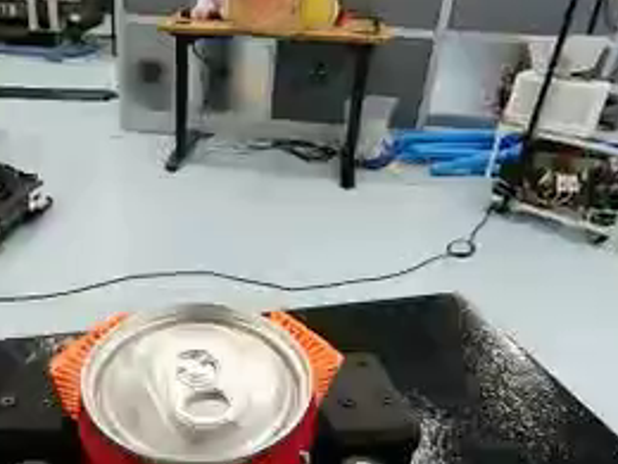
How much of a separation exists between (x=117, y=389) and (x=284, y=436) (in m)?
0.038

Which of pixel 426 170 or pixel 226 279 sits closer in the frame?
pixel 226 279

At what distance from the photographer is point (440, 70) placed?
3.200m

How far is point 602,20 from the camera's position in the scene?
2959 millimetres

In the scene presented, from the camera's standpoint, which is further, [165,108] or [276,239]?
[165,108]

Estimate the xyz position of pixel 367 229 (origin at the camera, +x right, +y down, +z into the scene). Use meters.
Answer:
(0.232, -0.008, 2.498)

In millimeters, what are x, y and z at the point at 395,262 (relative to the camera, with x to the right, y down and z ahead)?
(318, 121, 2287)

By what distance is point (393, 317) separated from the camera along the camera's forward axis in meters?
0.488

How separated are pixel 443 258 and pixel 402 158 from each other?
3.365 ft

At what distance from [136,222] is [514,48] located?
2.138 metres

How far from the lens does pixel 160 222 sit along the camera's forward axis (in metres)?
2.318

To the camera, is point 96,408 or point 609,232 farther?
point 609,232

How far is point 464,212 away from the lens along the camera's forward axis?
2.767 meters

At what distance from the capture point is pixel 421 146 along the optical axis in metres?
3.189

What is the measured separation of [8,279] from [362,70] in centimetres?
185.0

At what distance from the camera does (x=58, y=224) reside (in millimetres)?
2183

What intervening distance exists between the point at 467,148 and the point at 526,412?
2918 millimetres

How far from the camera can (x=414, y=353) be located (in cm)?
44.7

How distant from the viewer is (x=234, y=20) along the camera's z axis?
92.58 inches

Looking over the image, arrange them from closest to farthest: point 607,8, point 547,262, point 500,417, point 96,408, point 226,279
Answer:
point 96,408 < point 500,417 < point 226,279 < point 547,262 < point 607,8

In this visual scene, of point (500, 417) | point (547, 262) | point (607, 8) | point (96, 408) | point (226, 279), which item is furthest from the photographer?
point (607, 8)

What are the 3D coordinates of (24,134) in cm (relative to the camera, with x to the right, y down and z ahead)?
(-168.6, -58.5, 314.4)

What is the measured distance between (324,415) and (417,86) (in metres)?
3.227
